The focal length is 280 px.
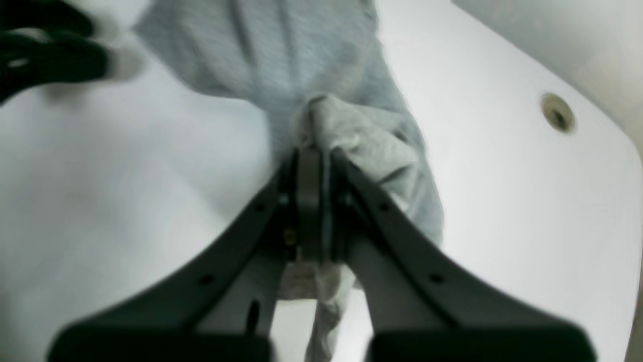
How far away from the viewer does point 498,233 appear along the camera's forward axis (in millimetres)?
347

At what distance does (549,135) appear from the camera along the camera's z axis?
1.383 feet

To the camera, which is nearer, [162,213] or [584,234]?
[162,213]

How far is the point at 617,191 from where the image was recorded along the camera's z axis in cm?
43.3

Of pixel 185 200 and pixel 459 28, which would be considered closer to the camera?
pixel 185 200

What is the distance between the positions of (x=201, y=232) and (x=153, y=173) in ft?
0.212

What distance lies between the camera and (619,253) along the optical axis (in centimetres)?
39.7

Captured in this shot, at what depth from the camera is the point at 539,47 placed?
1.542 ft

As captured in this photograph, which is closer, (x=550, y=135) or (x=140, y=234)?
(x=140, y=234)

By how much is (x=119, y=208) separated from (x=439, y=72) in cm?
41.2

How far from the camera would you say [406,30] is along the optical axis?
1.298ft

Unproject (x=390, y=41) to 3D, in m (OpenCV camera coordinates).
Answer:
(0.093, -0.192, 0.378)

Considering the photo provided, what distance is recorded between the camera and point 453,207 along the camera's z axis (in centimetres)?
33.7

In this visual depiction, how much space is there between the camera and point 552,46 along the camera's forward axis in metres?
0.460

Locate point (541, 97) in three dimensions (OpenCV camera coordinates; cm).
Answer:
(35.2, -13.4, 43.9)

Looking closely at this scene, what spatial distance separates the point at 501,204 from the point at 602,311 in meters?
0.200

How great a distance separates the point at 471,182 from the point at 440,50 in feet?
0.664

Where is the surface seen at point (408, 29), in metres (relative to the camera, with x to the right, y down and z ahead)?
(0.125, -0.219, 0.396)

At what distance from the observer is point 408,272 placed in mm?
60

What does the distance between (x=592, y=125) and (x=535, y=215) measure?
0.235m

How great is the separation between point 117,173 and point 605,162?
66.8 cm
